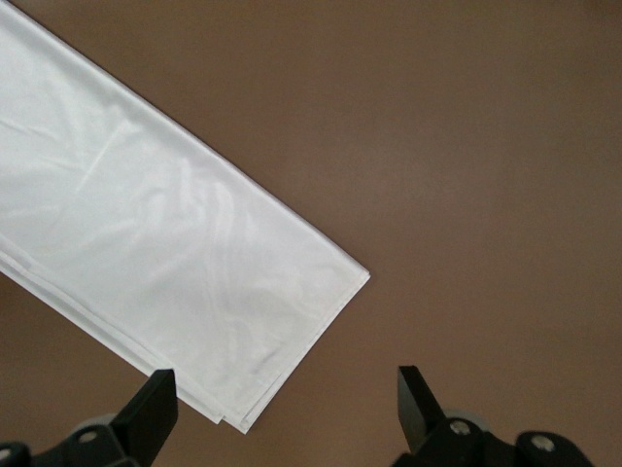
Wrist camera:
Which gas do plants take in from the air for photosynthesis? Carbon dioxide
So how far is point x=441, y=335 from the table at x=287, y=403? 27.3 cm.
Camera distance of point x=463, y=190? 58.1 cm.
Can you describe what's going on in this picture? A folded white cloth lies diagonally on a plain brown surface, coming in from the left side. Two black gripper fingers poke in at the bottom of the view, with the left one close to the cloth's lower edge. Nothing else is on the visible part of the surface.
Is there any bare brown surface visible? Yes, quite a lot
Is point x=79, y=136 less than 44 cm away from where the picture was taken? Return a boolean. False
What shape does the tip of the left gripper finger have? It looks like a dark, angular wedge.
